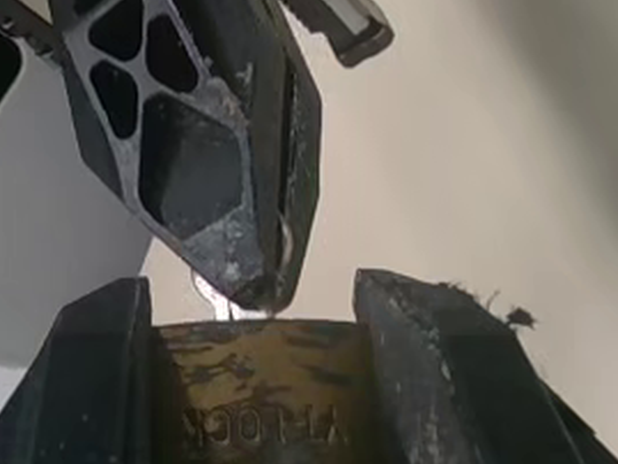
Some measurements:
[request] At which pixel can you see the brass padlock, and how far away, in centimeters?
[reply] (x=276, y=437), 9.1 centimeters
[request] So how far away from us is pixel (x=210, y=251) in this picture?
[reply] It's roughly 10.4 centimeters from the lens.
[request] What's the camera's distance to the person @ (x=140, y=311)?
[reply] This image doesn't seem to have a person in it.
